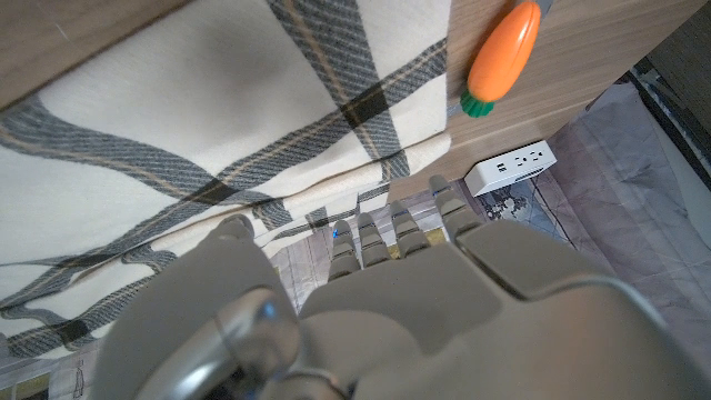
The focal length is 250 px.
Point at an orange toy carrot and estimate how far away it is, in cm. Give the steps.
Pixel: (507, 56)
Opposite edges: (482, 46), (520, 71)
Apparent size = √((520 - 482)² + (71 - 46)²) = 45 px
Actual size ≈ 3.4 cm
Depth = focal length × actual size / apparent size = 250 × 3.4 / 45 = 18.9 cm
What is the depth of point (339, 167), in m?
0.295
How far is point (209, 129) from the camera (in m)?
0.185
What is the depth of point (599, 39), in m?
0.245
